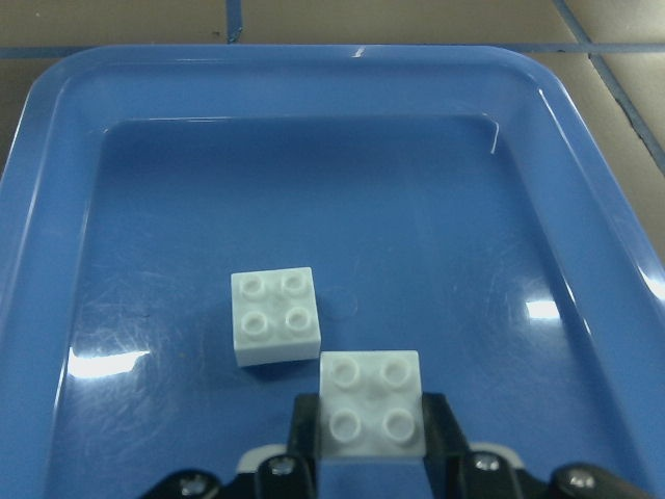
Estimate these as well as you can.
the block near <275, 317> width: 3.1 centimeters
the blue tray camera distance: 25.1 centimeters
